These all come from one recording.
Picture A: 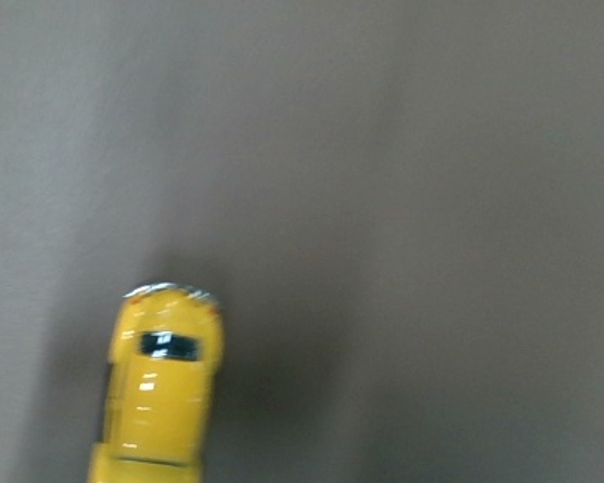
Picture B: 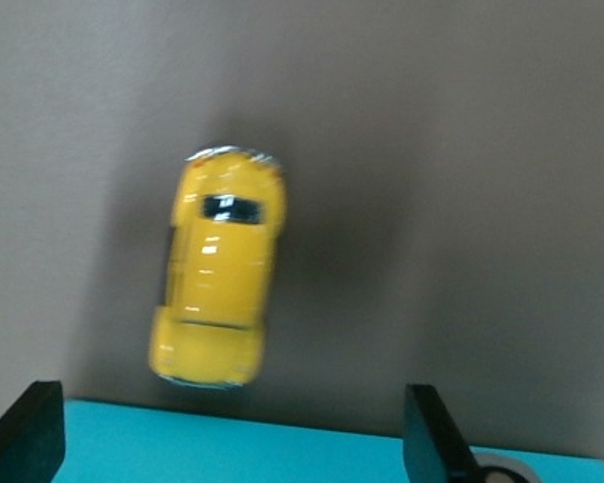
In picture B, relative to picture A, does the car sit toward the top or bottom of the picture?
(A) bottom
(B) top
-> B
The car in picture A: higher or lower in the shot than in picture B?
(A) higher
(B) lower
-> B
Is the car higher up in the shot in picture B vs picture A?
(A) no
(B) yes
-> B
